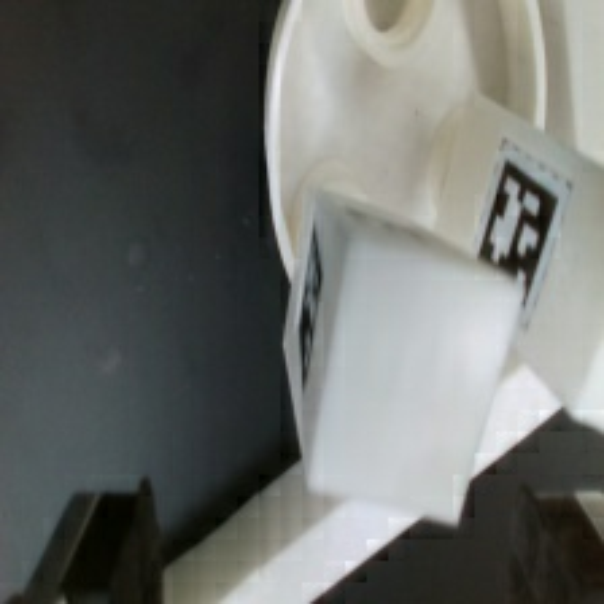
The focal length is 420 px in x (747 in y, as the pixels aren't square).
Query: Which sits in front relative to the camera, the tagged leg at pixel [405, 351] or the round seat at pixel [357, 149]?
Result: That would be the tagged leg.
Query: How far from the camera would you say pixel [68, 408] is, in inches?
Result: Close to 7.5 in.
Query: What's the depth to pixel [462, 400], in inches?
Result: The depth is 3.4 in.
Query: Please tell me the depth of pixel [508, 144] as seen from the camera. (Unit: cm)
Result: Pixel [508, 144] sits about 13.4 cm away.
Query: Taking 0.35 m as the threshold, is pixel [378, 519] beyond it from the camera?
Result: nope
